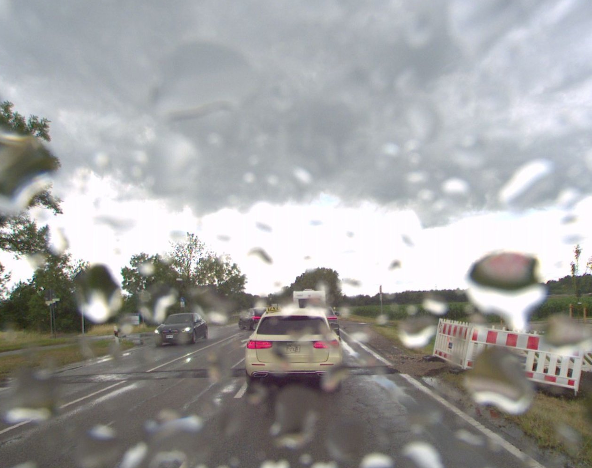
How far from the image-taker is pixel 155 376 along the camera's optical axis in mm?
9890

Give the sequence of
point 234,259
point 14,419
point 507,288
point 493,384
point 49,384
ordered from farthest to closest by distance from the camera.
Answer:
point 234,259, point 507,288, point 49,384, point 493,384, point 14,419

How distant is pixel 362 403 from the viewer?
668cm

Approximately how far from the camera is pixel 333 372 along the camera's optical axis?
24.7 feet

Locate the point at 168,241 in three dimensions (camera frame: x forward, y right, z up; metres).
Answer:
(60.80, -16.99, -1.20)

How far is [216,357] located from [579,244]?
13.7m

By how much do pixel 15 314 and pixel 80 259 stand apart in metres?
13.4

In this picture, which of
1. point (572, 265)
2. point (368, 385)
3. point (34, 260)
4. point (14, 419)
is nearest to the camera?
point (14, 419)

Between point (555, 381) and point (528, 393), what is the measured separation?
0.83 meters

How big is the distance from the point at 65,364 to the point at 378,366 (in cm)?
983

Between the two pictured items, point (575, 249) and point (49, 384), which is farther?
point (575, 249)

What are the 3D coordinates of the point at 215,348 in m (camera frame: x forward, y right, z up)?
(16.39, -3.01, -4.22)

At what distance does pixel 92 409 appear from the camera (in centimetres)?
667

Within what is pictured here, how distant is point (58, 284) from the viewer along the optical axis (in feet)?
193

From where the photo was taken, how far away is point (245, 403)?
288 inches

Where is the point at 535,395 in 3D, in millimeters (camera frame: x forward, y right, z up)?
(7951, 4351, -2900)

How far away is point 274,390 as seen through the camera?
24.7 feet

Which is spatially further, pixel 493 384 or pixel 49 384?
pixel 49 384

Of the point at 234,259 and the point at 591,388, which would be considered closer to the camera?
the point at 591,388

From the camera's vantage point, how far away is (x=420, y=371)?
10.0 m

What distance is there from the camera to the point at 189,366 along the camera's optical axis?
459 inches

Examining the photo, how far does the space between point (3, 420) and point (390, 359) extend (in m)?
8.86

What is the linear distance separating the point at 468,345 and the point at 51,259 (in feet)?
70.8
